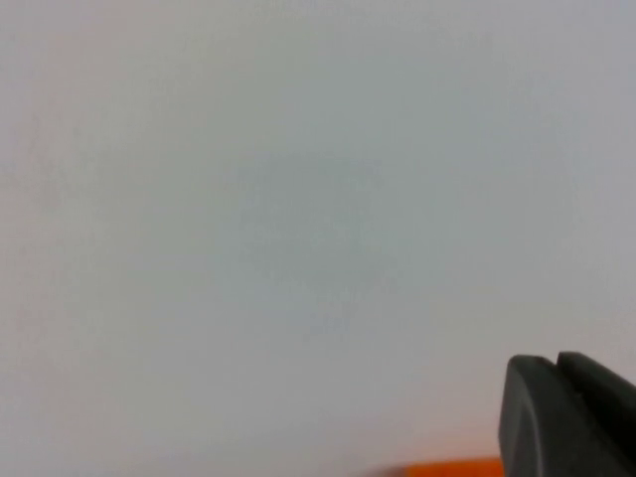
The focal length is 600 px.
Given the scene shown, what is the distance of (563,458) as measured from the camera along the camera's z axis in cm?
7.6

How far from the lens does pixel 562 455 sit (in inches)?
3.01

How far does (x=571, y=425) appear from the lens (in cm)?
8.4

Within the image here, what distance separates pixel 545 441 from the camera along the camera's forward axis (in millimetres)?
80

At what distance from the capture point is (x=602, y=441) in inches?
3.14
